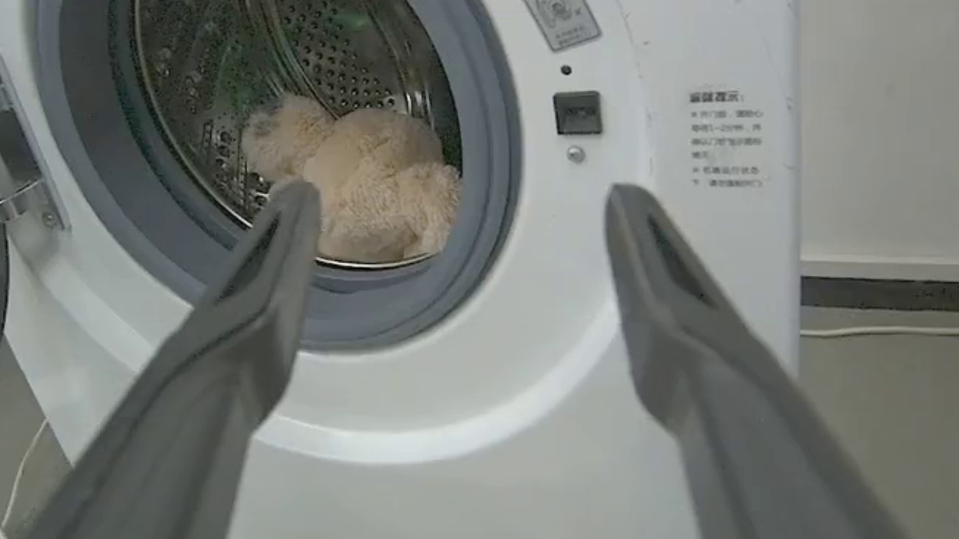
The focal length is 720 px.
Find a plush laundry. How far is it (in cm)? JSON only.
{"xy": [367, 179], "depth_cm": 54.4}
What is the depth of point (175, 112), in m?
0.578
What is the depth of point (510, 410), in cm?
44.7
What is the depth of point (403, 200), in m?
0.538
